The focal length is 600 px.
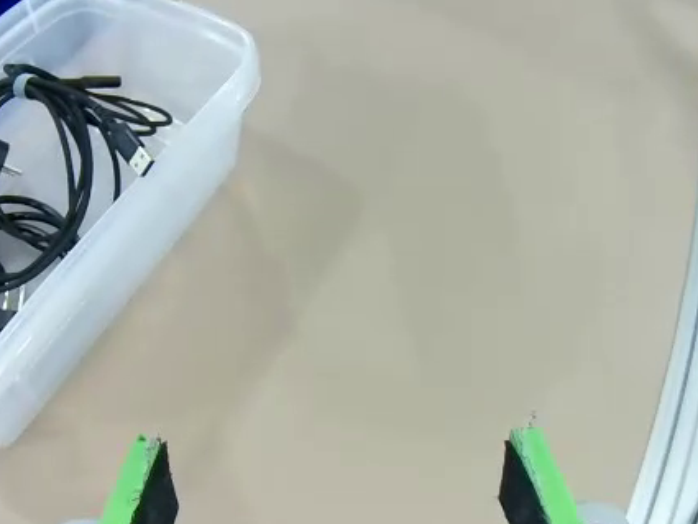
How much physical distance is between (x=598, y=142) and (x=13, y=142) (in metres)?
0.526

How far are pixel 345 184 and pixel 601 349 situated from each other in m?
0.239

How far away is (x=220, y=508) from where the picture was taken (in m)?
0.342

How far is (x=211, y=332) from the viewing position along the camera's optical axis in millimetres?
398

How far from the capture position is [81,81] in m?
0.437

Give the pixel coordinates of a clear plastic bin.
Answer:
[168, 184]

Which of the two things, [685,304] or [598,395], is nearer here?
[598,395]

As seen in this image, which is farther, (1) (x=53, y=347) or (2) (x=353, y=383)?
(2) (x=353, y=383)

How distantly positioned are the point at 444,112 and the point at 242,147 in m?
0.184

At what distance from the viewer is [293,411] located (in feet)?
1.242

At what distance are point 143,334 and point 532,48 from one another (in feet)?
1.579

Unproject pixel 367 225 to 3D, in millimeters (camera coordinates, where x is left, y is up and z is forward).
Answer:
(-14, 28, 454)

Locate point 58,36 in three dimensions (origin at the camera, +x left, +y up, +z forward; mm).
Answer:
(232, 184, 417)

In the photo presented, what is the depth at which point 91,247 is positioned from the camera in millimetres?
291

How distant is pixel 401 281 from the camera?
0.435 metres

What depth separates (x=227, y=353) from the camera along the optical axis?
1.287 feet

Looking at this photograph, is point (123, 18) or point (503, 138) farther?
point (503, 138)

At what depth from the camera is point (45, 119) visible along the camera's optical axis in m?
0.448
